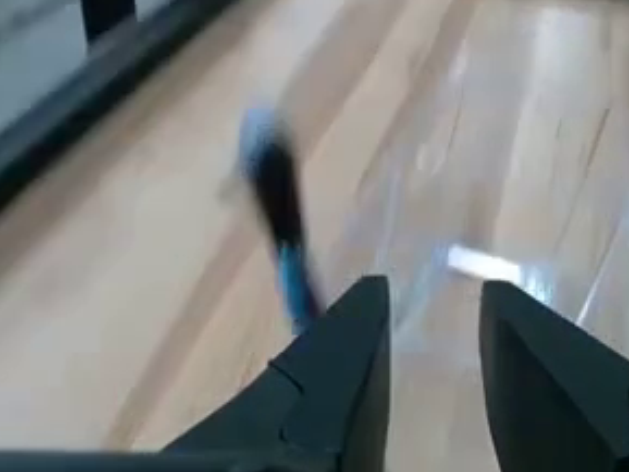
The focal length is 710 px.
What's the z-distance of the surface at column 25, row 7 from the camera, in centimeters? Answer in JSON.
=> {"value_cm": 216.2}
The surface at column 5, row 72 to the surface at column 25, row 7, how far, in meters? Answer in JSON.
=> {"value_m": 0.402}
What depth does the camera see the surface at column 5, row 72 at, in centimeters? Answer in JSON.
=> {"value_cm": 186.9}
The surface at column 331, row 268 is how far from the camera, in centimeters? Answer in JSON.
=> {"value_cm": 26.8}
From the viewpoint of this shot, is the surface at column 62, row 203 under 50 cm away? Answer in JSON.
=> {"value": true}
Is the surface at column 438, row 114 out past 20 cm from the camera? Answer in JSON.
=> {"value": true}
